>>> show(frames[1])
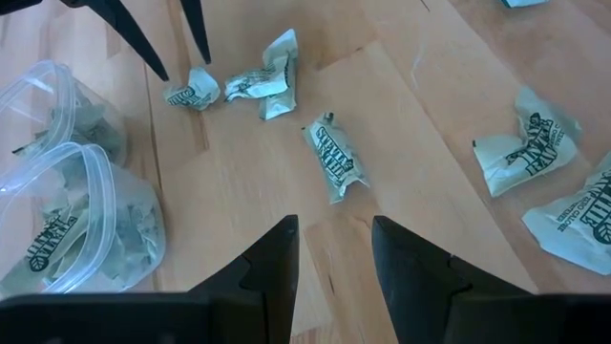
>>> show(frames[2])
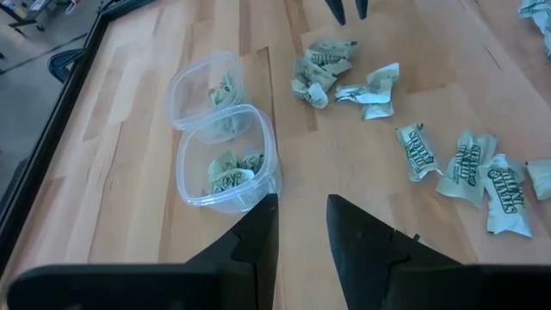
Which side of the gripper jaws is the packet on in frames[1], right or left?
Right
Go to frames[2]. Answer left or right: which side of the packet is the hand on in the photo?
Left
